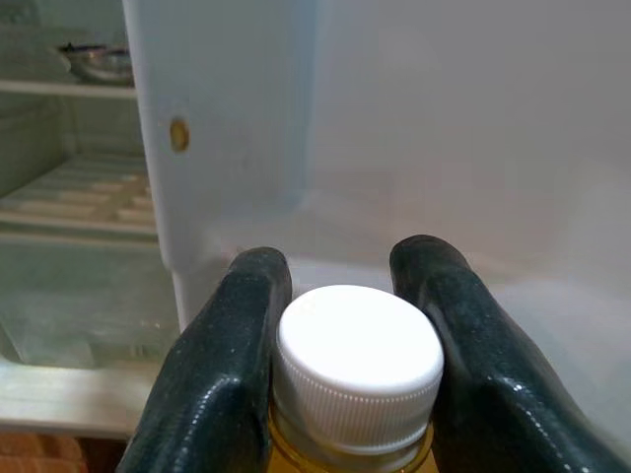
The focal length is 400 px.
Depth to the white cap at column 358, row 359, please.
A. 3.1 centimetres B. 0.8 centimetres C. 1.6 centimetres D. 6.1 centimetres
D.
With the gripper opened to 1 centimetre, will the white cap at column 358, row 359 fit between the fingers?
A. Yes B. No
B.
